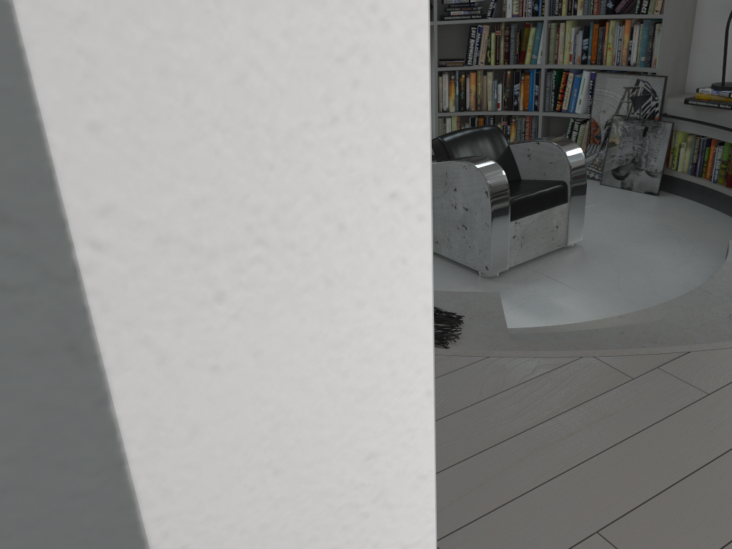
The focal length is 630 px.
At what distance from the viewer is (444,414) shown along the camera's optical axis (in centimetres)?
138

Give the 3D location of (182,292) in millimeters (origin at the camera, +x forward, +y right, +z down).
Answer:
(257, -74, 15)

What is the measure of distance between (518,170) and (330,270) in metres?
3.95

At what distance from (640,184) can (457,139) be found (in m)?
1.85

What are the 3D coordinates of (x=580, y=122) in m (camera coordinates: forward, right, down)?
(5.32, 1.80, -1.12)

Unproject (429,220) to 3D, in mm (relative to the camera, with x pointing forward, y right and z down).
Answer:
(310, 31, -17)

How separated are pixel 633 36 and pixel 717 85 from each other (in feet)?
2.60

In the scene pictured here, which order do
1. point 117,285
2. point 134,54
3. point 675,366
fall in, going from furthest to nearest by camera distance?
point 675,366
point 117,285
point 134,54

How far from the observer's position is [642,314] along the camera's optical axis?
279cm

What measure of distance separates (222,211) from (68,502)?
135 mm

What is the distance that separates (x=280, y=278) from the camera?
277mm

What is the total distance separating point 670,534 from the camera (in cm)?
105

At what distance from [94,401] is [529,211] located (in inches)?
140

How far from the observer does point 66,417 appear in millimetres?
248

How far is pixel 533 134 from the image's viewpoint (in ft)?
18.3

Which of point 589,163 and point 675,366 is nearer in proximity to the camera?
point 675,366

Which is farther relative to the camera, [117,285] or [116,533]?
[116,533]

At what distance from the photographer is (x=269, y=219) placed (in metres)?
0.27

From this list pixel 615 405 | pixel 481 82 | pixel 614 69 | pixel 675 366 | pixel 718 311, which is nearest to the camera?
pixel 615 405

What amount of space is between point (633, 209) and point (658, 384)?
343 centimetres

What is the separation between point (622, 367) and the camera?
151 centimetres

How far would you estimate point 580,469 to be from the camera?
1.21m

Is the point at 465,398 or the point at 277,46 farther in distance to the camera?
the point at 465,398
